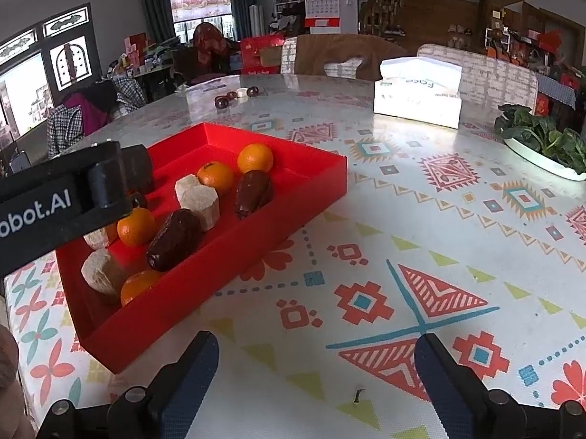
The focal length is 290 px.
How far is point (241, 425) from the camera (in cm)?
12.1
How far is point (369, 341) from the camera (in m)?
0.152
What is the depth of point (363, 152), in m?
0.319
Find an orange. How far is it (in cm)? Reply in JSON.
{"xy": [255, 156], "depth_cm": 25.3}
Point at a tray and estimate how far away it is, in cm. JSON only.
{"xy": [229, 242], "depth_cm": 17.0}
